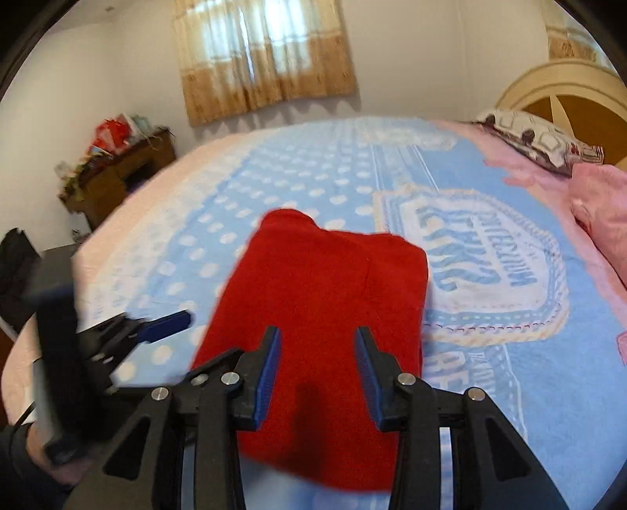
If I'm looking through this camera, how far away is the surface at (262, 410) in centimetres? Just the number. 6.7
Is the surface at (174, 122) nearer the camera than the surface at (155, 287), or is it the reverse? surface at (155, 287)
What's the 3D distance the surface at (262, 410) to the surface at (174, 122) in centimetres? Just the number. 262.3
From the camera, how far is the surface at (151, 347) in centimetres? Just the number. 21.6
Which sits in front relative to the camera, the surface at (130, 199) or the surface at (219, 137)? surface at (130, 199)
Tell me how far into the scene the surface at (497, 255) sits, measured from the camera. Measure in centimetres. Just the number. 24.8
If you stretched a string from the surface at (219, 137) straight to the surface at (130, 199), how long would it be in centimetres? Just the number. 154.0
Not the pixel distance, the real one: how far is the surface at (497, 255) from the surface at (155, 287) in centimetres? Just the number. 47.8
